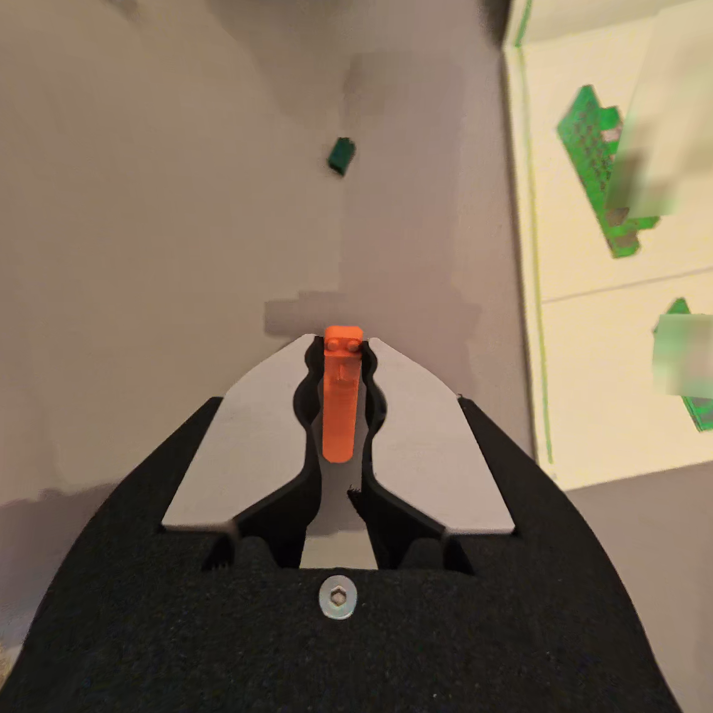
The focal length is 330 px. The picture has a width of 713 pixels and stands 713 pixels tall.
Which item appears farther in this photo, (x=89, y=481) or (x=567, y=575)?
(x=89, y=481)

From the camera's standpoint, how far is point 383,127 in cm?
14.3

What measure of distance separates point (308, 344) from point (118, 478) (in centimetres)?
13.5

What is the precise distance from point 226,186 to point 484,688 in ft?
0.56

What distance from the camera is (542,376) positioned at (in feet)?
0.54

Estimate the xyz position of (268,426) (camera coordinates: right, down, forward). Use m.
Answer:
(-0.023, 0.018, 0.083)

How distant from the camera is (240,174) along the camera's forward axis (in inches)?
5.61

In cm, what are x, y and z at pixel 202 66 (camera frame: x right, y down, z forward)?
(-6.2, -11.6, 13.4)

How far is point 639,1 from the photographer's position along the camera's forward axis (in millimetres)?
134

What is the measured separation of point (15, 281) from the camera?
0.14 meters

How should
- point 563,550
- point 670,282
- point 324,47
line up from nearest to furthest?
point 563,550
point 324,47
point 670,282

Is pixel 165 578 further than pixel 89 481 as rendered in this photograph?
No

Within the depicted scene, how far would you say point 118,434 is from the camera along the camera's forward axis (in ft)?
0.53

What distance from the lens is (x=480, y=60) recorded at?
0.460ft

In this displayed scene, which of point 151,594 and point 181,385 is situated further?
point 181,385

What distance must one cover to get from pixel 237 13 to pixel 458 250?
0.418ft

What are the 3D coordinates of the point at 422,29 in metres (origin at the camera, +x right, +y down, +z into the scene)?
(0.025, -0.129, 0.137)

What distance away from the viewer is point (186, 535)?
0.194 feet

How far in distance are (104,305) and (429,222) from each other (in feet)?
0.50

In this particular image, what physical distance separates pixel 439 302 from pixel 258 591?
136 millimetres

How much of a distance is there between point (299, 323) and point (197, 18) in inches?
4.87

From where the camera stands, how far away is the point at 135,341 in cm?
15.3

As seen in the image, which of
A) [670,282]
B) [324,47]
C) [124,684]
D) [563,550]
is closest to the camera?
[124,684]
